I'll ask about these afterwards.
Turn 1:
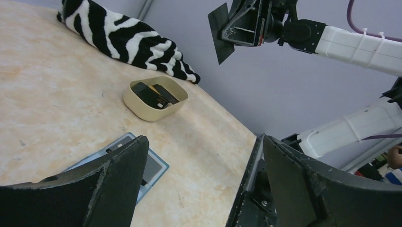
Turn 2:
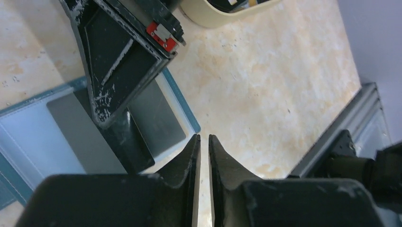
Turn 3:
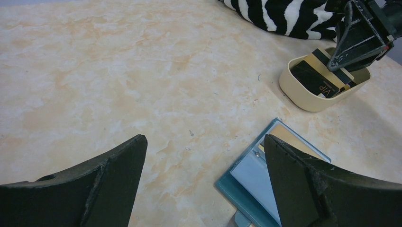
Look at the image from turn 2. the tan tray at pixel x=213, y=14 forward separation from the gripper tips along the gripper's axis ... 13.6 cm.
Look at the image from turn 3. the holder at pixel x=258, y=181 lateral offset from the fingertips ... 6.7 cm to the right.
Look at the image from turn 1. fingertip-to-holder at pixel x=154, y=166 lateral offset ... 8.7 cm to the left.
